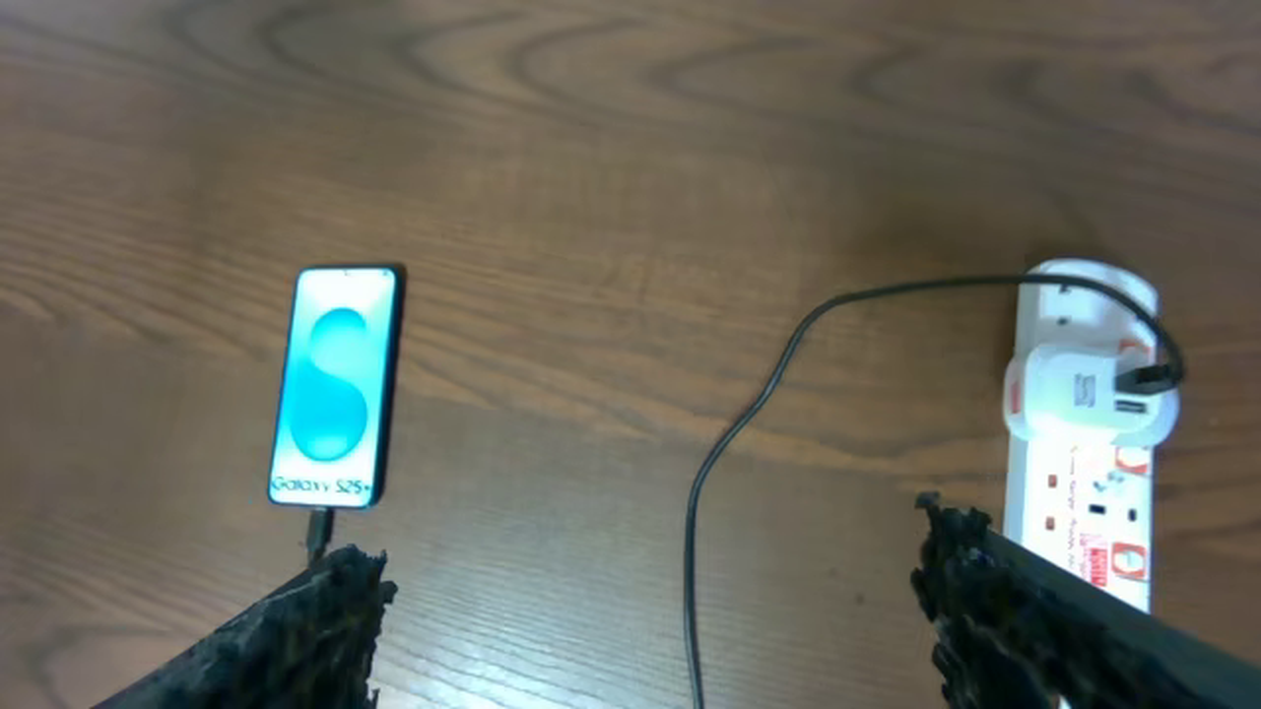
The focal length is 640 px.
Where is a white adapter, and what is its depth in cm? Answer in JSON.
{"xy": [1088, 430], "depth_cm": 30.9}
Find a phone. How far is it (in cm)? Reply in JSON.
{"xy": [330, 446], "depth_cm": 40.6}
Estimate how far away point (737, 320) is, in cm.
39.9
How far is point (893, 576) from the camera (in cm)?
36.0
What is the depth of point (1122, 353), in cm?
34.3
